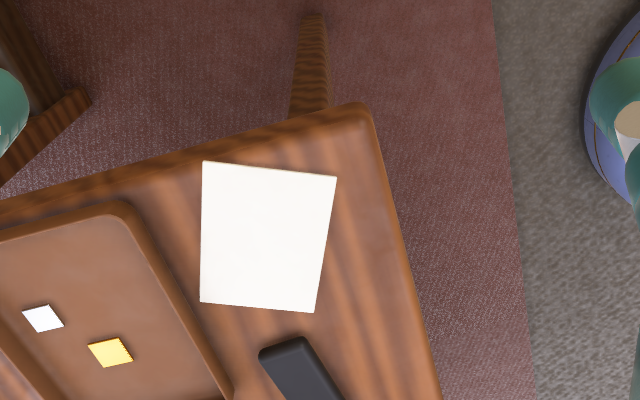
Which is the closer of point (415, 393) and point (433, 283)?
point (415, 393)

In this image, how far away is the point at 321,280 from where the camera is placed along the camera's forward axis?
475 millimetres

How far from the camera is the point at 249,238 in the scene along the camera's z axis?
1.467 ft

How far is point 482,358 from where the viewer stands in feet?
5.230

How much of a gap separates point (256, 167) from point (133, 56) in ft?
2.752

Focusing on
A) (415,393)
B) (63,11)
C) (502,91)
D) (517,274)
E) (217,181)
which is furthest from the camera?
(517,274)

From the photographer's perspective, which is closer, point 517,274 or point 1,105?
point 1,105

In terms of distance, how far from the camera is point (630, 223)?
135.4 centimetres

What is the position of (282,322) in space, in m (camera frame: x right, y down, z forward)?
(-0.037, 0.120, 0.501)

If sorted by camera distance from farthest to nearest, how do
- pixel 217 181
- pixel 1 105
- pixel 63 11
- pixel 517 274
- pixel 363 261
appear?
pixel 517 274 → pixel 63 11 → pixel 363 261 → pixel 217 181 → pixel 1 105

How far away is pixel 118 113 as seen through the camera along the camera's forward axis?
46.51 inches

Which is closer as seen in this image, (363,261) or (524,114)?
(363,261)

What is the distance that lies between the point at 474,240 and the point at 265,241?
1032mm

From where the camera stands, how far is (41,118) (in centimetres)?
97.6

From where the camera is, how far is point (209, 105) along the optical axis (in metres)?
1.173

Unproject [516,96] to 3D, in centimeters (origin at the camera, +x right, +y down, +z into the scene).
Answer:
(45.3, -23.9, 117.5)

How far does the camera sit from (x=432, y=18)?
108.0 cm

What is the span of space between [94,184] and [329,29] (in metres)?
0.771

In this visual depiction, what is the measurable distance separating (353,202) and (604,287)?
1321 millimetres

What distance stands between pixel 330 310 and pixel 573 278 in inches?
46.97

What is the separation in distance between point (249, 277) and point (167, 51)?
800 mm

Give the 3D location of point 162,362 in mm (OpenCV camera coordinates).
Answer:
(-162, 167, 524)

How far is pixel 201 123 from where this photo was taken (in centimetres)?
119.5
